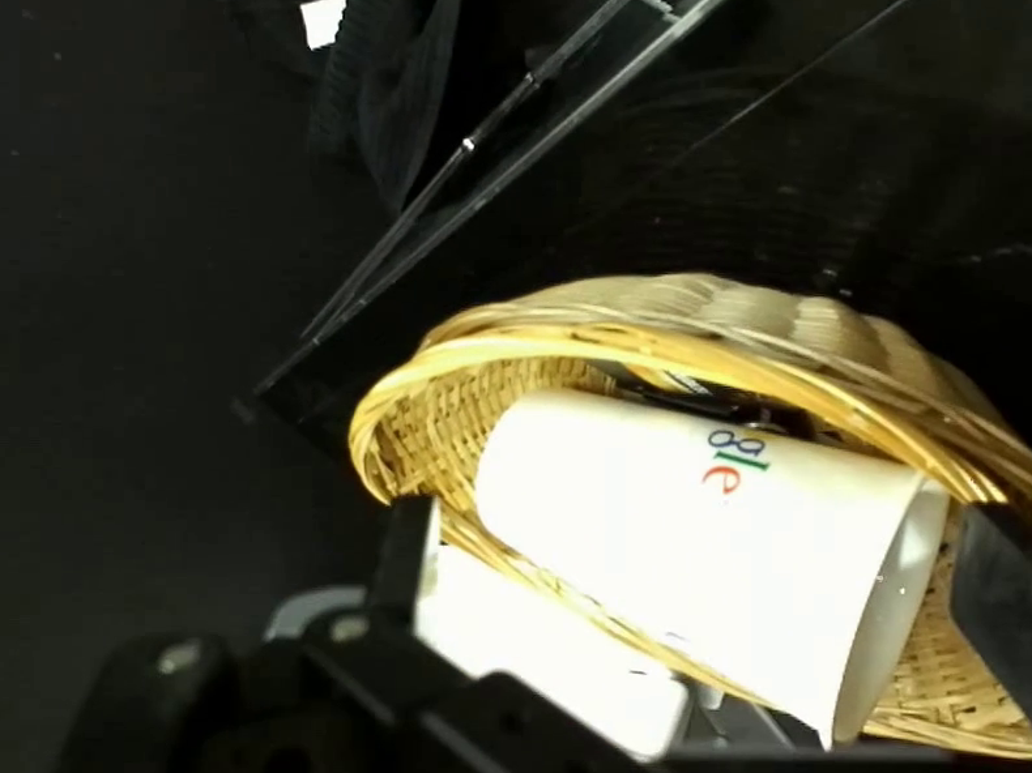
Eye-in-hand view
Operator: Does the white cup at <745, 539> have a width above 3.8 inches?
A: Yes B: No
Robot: B: No
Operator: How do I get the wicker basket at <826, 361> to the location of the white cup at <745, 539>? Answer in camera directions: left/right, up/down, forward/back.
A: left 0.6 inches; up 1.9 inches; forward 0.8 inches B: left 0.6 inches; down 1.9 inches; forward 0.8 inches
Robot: B: left 0.6 inches; down 1.9 inches; forward 0.8 inches
